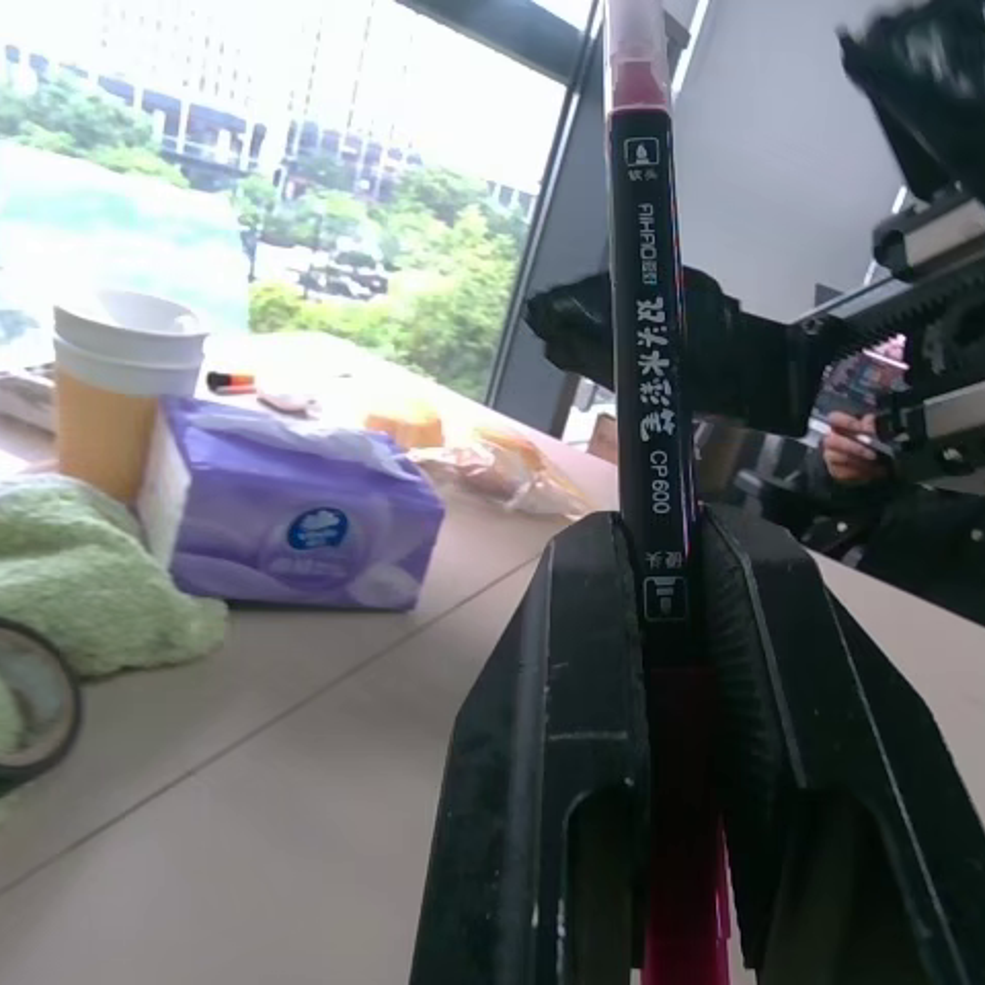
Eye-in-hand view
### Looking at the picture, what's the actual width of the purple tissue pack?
About 8cm, judging by the image.

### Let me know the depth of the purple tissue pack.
33cm or so.

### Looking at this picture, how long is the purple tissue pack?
13cm end to end.

